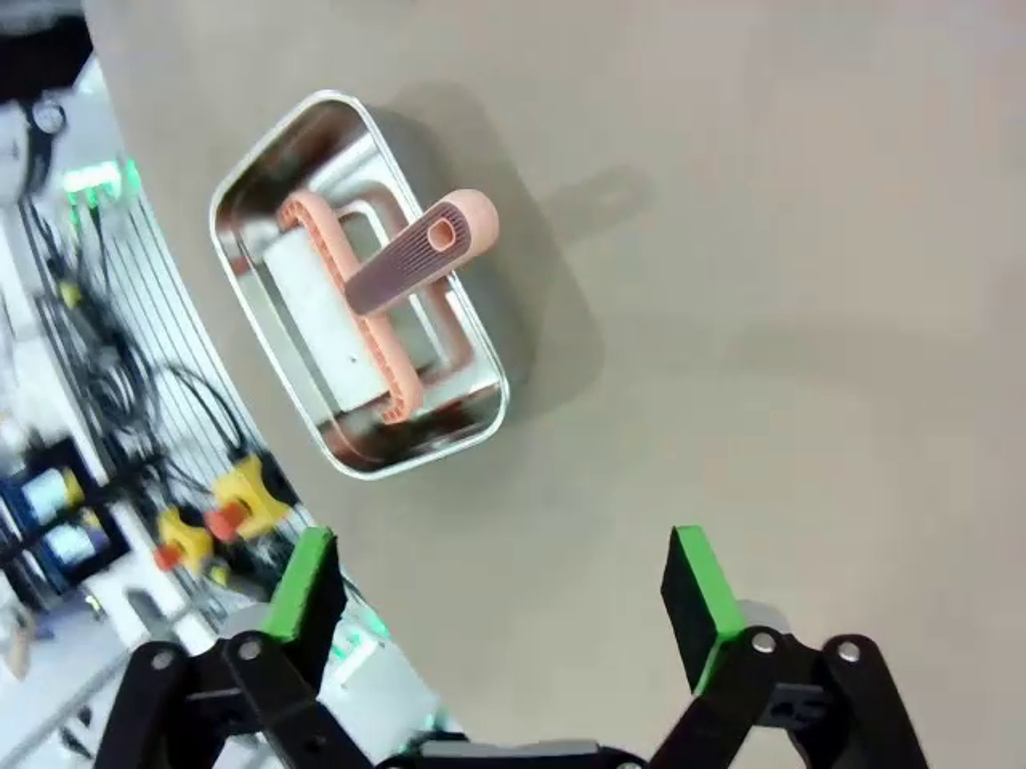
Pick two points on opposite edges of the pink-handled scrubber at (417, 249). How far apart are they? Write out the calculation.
Real size: about 2.4 cm
Edges: (405, 229), (436, 280)
Size in the image = sqrt((436 - 405)^2 + (280 - 229)^2) = 60 px
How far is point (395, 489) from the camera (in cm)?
37.9
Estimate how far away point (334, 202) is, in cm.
31.9
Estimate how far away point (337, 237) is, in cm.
27.8
